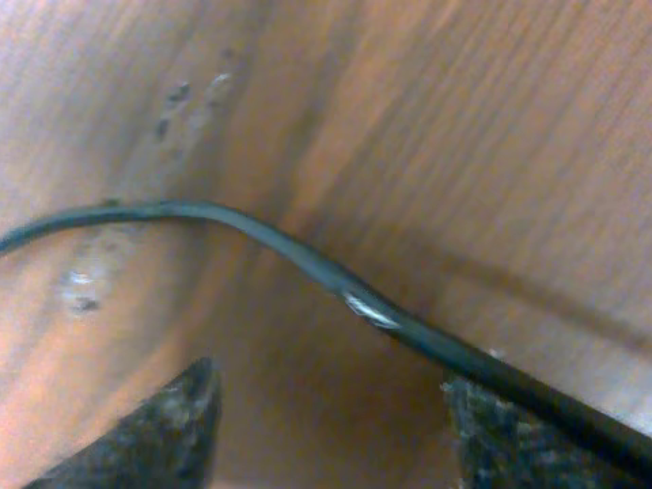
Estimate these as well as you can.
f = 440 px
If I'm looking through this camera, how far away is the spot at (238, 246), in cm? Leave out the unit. 11.7
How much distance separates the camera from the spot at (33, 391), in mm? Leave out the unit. 132
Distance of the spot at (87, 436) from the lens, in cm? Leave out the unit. 12.5
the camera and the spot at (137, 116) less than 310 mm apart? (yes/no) Yes.
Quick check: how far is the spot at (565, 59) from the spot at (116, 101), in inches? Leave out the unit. 4.8
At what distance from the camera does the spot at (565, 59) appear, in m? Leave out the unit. 0.098
